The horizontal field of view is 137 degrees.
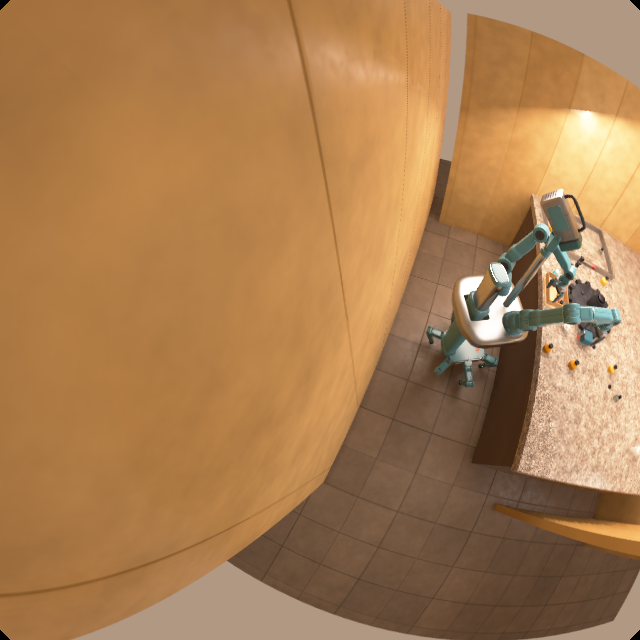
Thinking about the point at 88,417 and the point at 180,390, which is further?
the point at 180,390

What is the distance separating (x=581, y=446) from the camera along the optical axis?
94.5 cm

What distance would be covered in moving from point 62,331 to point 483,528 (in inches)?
106.64

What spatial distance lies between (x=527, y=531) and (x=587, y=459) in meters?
1.142

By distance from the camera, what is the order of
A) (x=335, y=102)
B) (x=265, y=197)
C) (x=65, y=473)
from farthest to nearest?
(x=335, y=102) > (x=265, y=197) > (x=65, y=473)

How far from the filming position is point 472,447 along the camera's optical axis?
1841mm

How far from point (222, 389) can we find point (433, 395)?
7.268 feet

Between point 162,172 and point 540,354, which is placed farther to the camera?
point 540,354

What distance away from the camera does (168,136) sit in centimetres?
11.5

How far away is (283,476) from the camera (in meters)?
0.635

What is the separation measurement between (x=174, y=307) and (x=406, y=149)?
857 millimetres

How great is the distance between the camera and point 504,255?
1.320 meters

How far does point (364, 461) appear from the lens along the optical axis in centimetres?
196.2

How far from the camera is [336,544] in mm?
1658

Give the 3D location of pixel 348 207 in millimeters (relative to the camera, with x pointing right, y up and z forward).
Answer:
(48, 191, 426)

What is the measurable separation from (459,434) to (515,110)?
285.6 centimetres

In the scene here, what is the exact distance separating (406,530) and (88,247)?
246.1cm

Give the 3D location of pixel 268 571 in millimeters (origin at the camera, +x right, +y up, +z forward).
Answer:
(-450, -2196, 1579)

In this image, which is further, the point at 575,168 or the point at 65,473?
the point at 575,168

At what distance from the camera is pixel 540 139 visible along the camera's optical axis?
1.415 m

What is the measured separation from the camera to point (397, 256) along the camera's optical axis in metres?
1.237

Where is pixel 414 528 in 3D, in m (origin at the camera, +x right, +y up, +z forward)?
(0.768, -1.694, 1.623)

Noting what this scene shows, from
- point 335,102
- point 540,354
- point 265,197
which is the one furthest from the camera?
point 540,354
